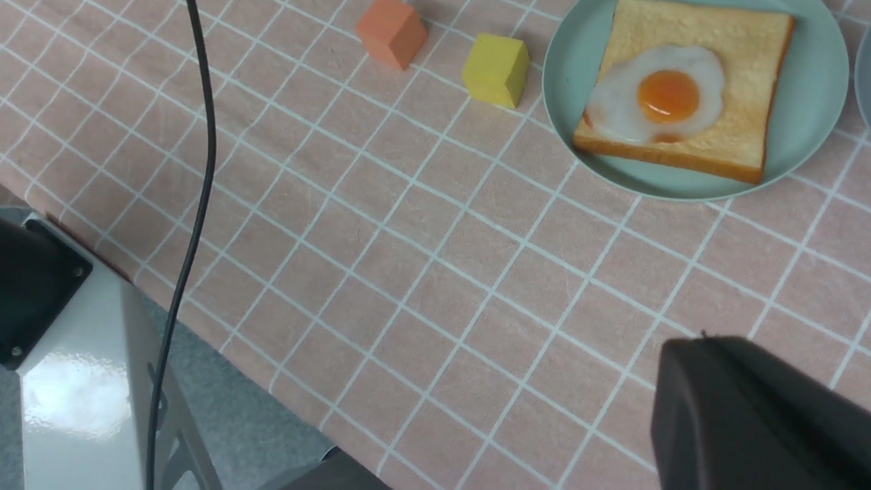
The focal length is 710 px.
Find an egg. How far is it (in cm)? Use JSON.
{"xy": [655, 101], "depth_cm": 45.4}
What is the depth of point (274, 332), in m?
0.503
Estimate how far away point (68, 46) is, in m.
0.664
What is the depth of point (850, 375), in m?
0.398
